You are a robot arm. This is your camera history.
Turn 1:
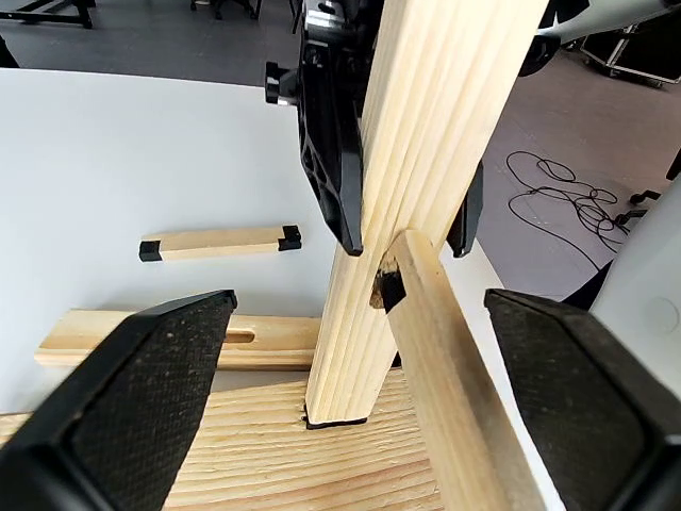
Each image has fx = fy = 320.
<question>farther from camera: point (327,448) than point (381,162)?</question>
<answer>yes</answer>
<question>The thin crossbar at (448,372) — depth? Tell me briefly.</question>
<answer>Estimated at 8 centimetres.</answer>
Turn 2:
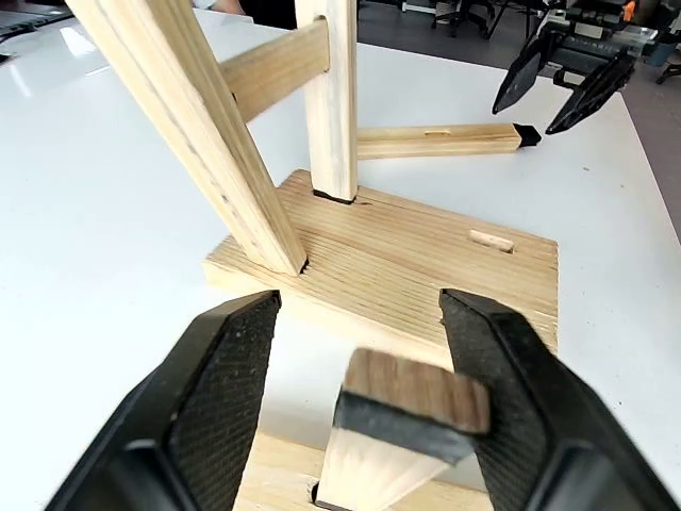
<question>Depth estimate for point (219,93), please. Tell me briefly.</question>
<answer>Somewhere near 12 centimetres.</answer>
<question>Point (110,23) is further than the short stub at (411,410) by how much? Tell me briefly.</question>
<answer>My estimate is 4 centimetres.</answer>
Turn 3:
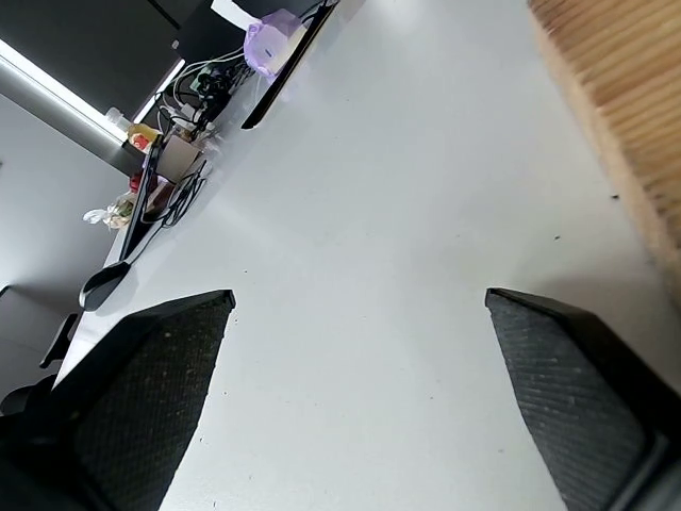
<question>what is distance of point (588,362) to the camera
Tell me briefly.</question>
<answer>Close to 6 centimetres.</answer>
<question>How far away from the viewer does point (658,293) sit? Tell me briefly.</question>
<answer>It's about 8 centimetres away.</answer>
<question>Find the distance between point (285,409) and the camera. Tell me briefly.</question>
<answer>Depth: 15 centimetres.</answer>
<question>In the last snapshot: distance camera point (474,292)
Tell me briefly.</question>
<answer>Somewhere near 11 centimetres.</answer>
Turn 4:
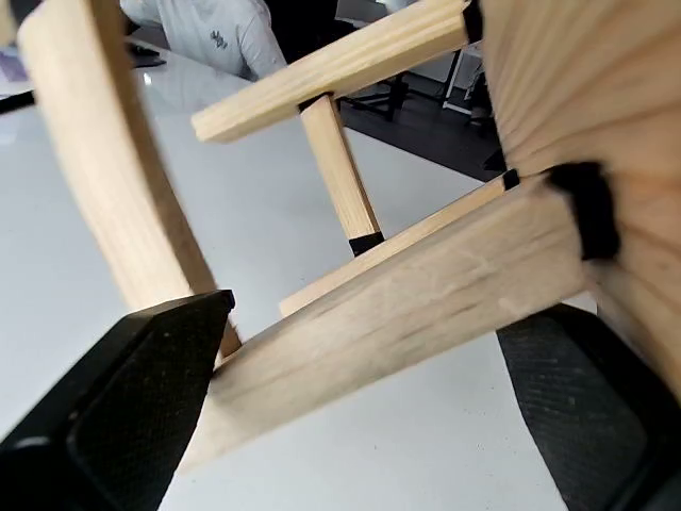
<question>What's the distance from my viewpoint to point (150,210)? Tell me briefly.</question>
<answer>Close to 10 centimetres.</answer>
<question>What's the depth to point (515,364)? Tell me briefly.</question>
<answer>About 8 centimetres from the camera.</answer>
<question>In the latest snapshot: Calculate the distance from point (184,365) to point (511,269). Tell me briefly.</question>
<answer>Around 7 centimetres.</answer>
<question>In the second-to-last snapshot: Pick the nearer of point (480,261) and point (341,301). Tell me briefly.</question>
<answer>That would be point (480,261).</answer>
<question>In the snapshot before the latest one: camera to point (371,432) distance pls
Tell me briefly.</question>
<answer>About 11 centimetres from the camera.</answer>
